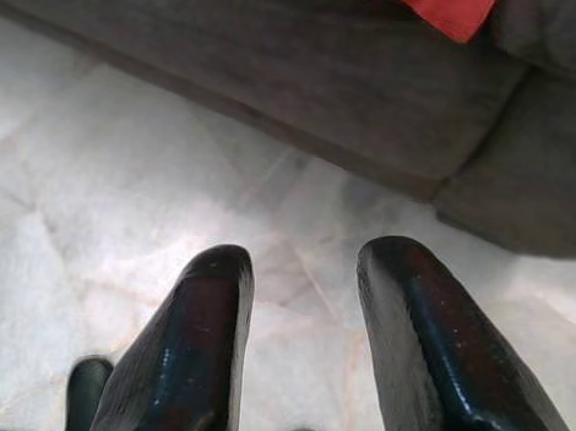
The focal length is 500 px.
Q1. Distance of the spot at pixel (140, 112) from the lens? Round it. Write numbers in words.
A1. Seventy-six centimetres

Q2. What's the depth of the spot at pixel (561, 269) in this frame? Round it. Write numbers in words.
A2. Sixty-six centimetres

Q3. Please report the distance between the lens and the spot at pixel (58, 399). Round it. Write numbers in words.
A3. Sixty-six centimetres

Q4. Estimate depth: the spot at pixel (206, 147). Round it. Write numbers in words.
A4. Seventy-three centimetres

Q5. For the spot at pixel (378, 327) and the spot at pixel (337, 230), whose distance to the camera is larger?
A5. The spot at pixel (337, 230)

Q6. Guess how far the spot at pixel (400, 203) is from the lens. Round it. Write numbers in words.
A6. Sixty-nine centimetres

